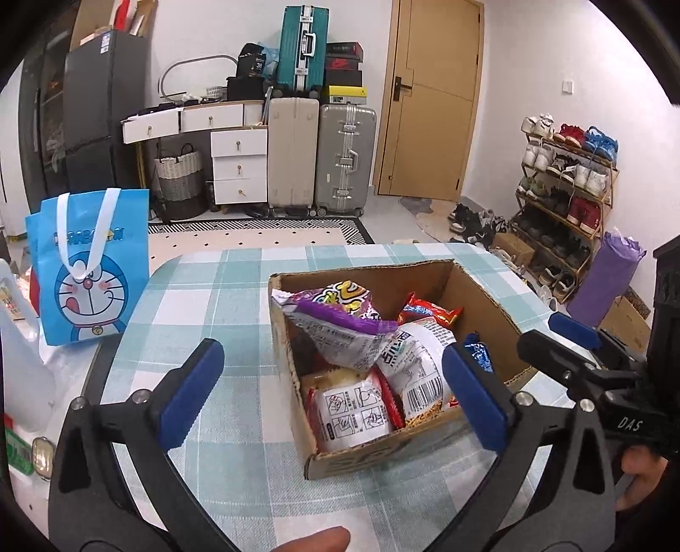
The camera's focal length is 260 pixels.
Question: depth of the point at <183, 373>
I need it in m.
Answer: about 0.08 m

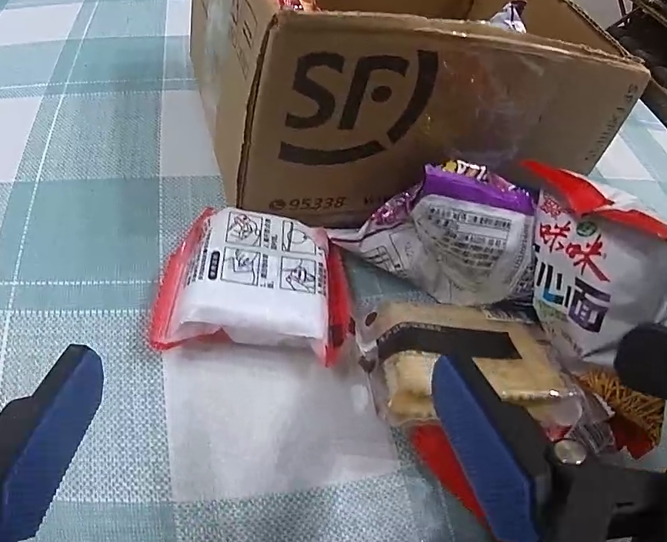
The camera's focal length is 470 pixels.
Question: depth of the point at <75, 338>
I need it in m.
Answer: about 0.20 m

